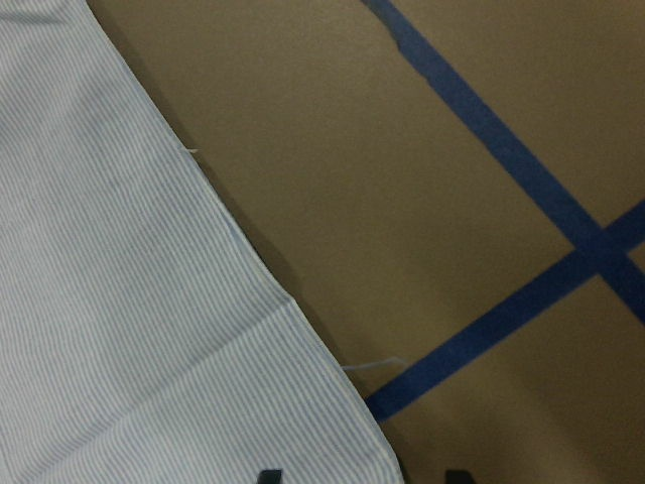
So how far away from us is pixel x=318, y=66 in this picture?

18.9 cm.

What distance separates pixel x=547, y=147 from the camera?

15.7 cm.

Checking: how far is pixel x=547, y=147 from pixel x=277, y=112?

10.3 cm.

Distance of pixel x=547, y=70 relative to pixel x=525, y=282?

7.3 cm.

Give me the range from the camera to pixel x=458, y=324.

16.0 cm.

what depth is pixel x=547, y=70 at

16.0 cm.

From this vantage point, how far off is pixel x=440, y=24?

17.4 cm.

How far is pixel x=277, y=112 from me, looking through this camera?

19.3 cm.

